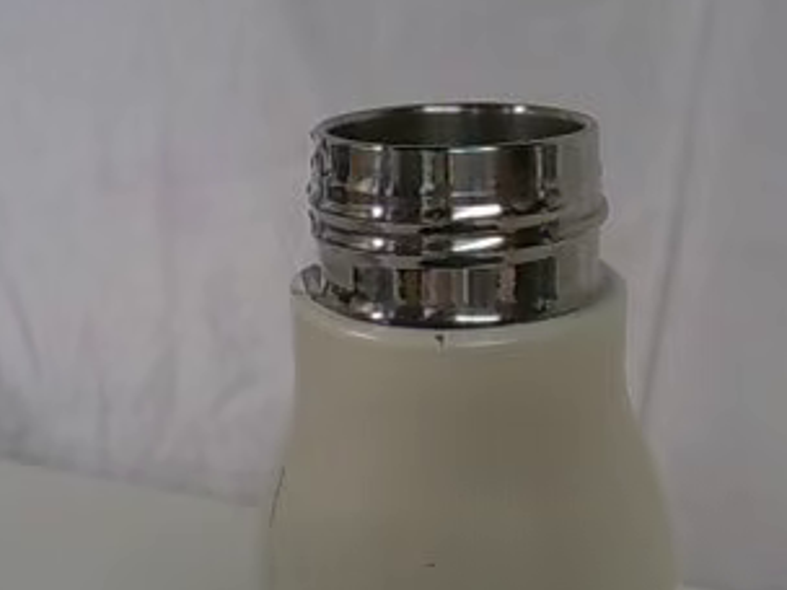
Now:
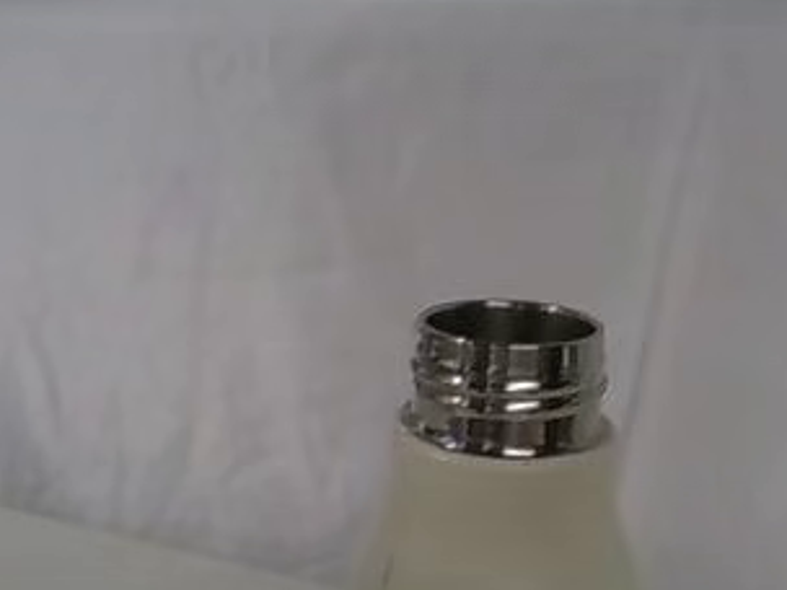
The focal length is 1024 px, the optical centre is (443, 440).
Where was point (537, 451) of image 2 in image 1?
[503, 315]
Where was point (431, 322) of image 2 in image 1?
[336, 133]
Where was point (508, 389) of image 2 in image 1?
[454, 218]
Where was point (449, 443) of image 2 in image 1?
[373, 313]
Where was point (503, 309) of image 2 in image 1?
[449, 114]
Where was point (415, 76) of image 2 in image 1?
out of view
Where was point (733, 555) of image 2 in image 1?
out of view
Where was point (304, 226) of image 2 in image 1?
[275, 113]
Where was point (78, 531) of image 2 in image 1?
[56, 476]
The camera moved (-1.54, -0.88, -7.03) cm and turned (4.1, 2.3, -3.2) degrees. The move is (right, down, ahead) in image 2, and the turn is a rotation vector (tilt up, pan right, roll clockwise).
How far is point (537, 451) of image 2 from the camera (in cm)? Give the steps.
Match in image 1: (503, 315)
Lens distortion: small
Without the rotation = (503, 315) rotated by (-4.1, -2.3, 3.2) degrees = (466, 391)
Disparity in x = 466 - 537 = -71 px
Pixels from centre = 466 - 443 = 23 px
Depth = (focal length · move right - pixels from centre · move ahead) / disparity = (1024 · (-1.54) - 23 · (-7.03)) / (-71) = (-1576.96 - (-161.69)) / (-71) = -1415.27 / (-71) = 19.9 cm
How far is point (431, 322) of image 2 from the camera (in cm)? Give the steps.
Match in image 1: (336, 133)
Lens distortion: small
Without the rotation = (336, 133) rotated by (-4.1, -2.3, 3.2) degrees = (312, 204)
Disparity in x = 312 - 431 = -119 px
Pixels from centre = 312 - 443 = -131 px
Depth = (focal length · move right - pixels from centre · move ahead) / disparity = (1024 · (-1.54) - (-131) · (-7.03)) / (-119) = (-1576.96 - 920.93) / (-119) = -2497.89 / (-119) = 21.0 cm
